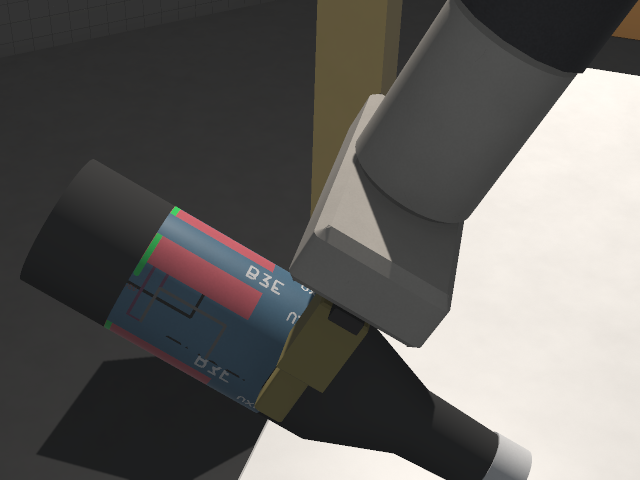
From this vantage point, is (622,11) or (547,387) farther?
(547,387)

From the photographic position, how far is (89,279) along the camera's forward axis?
1.371 feet

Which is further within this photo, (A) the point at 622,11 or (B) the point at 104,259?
(B) the point at 104,259

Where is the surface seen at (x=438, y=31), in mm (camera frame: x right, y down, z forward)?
(41, -72, 359)

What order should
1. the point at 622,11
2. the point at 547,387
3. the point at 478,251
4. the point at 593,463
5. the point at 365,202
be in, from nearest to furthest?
the point at 622,11, the point at 365,202, the point at 593,463, the point at 547,387, the point at 478,251

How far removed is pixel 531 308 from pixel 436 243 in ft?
1.719

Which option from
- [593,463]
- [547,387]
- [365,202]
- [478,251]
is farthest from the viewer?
[478,251]

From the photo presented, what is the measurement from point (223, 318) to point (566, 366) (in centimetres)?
46.7

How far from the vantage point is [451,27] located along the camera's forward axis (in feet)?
1.159

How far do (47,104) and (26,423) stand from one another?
45.78 inches

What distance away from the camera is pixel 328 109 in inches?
61.54

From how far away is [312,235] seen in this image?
348 millimetres

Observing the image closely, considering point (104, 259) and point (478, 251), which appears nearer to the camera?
point (104, 259)

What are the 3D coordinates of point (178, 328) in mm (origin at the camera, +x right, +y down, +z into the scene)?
(-58, 36, 421)

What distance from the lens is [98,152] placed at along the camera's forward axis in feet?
8.217

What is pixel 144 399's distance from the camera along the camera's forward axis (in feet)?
5.972

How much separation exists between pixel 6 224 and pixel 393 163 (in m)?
2.000

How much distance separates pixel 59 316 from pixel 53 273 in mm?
1632

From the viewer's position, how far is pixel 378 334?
448mm

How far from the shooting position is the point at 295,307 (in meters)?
0.430

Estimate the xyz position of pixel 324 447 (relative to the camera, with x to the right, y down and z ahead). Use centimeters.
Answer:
(0.3, 14.8, 74.0)

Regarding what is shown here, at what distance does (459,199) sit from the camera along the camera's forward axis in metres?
0.378

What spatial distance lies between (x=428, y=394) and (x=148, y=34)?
9.051 ft
